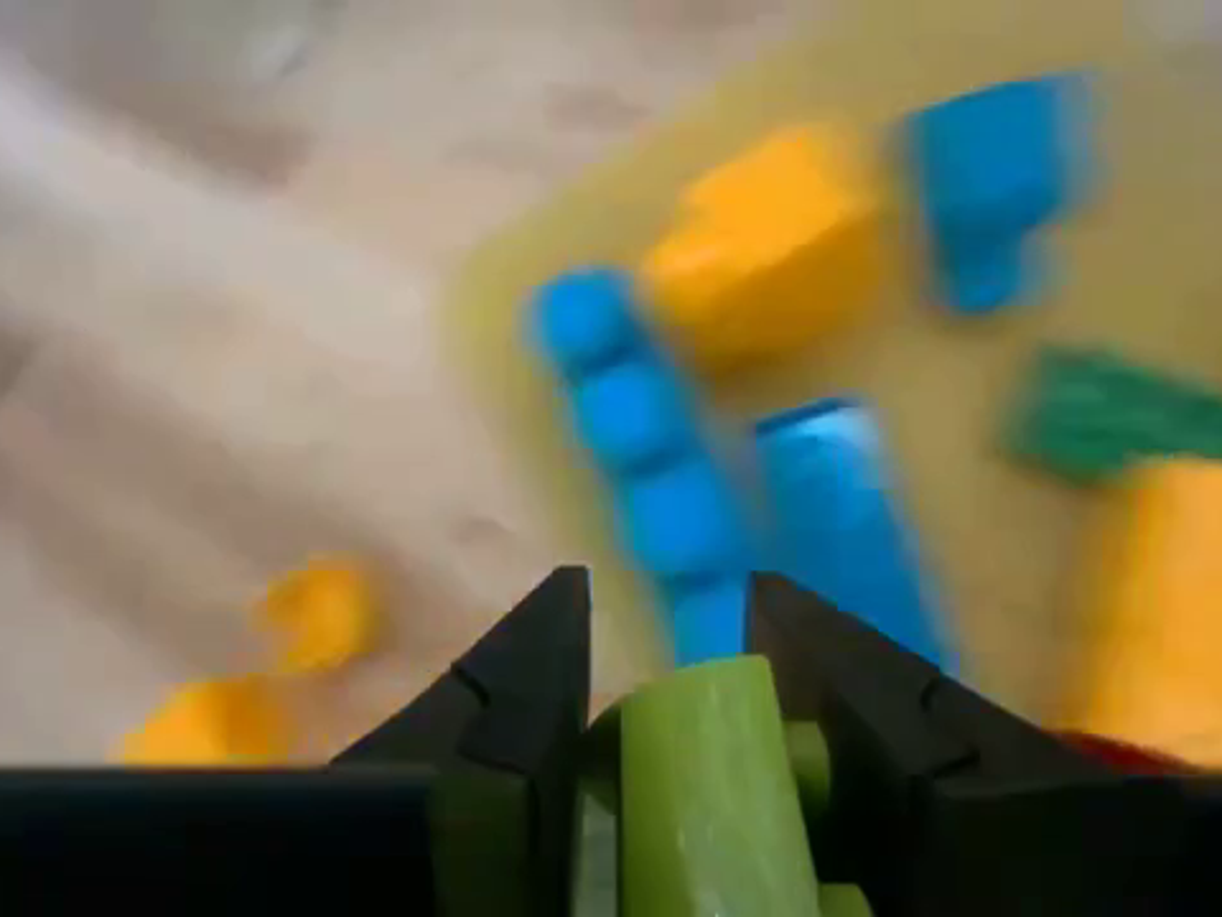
**Scanning the image column by column from left to right, which do you reach first, the small yellow brick near (759, 268) or the green brick near (1111, 411)?**
The small yellow brick.

**If you extend the line from the small yellow brick near (759, 268) through the green brick near (1111, 411) beyond the green brick near (1111, 411), does it keep heading right or left horizontally?**
Right.

